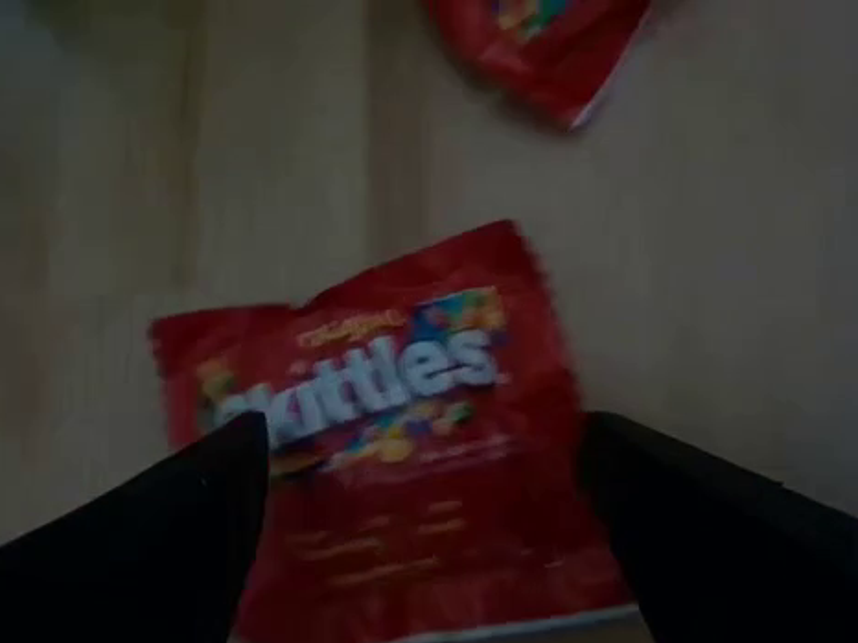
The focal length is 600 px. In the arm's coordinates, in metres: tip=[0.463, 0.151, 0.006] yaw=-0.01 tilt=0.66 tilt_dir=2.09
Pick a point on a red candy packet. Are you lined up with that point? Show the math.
Red candy packet: at (433, 542)
Where the gripper would land if lowered straight down: (436, 436)
Offset right in the picture ≈ -0.001 m
Offset up in the picture ≈ -0.018 m
Picture right, in the arm's axes = (cos(yaw), sin(yaw)) = (cos(-0.01), sin(-0.01)) = (1.000, -0.010)
Picture up, in the arm's axes = (-sin(yaw), cos(yaw)) = (0.010, 1.000)
Move = offset right × picture right + offset up × picture up = -0.001 × (1.000, -0.010) + (-0.018) × (0.010, 1.000) = (-0.001, -0.018) m
New position = tip + move = (0.463, 0.151) + (-0.001, -0.018) = (0.462, 0.133) m
Distance to move = √((-0.001)² + (-0.018)²) = 0.018 m
Lined up (within 0.02 m)? 0.018 < 0.02, so yes
